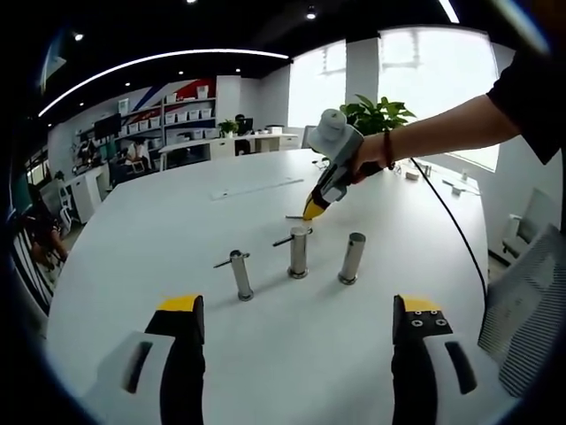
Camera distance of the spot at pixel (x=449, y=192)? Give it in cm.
~62.6 centimetres
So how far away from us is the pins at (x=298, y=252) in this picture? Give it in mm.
~214 millimetres
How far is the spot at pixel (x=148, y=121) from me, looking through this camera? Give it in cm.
~331.1 centimetres
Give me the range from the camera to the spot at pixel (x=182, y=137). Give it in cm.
~401.2 centimetres
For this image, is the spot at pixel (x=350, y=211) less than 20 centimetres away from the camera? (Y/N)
N
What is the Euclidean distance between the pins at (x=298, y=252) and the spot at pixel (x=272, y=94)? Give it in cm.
~538.4 centimetres
